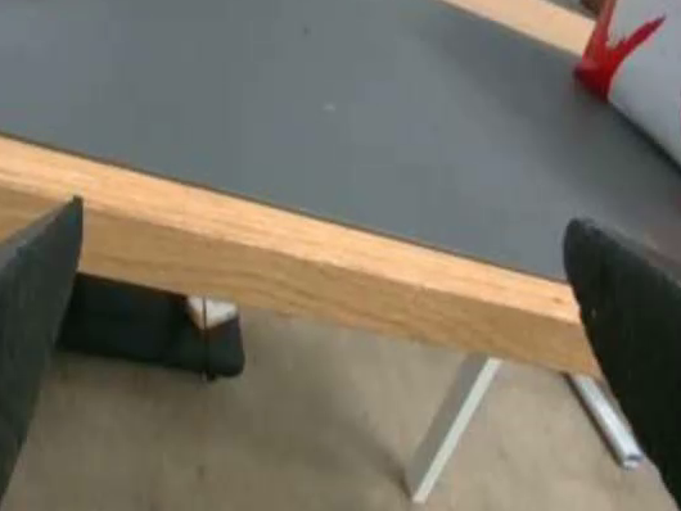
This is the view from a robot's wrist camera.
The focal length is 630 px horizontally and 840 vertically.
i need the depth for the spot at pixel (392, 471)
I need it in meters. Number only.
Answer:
1.34
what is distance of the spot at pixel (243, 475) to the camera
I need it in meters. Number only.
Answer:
1.17
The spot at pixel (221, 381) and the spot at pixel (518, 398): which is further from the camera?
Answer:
spot at pixel (518, 398)
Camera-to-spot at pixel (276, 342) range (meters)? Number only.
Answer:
1.45
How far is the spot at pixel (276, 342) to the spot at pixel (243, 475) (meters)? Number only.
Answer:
0.33
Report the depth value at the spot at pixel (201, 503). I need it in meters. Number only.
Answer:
1.09
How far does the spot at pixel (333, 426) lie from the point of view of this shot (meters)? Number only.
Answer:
1.34
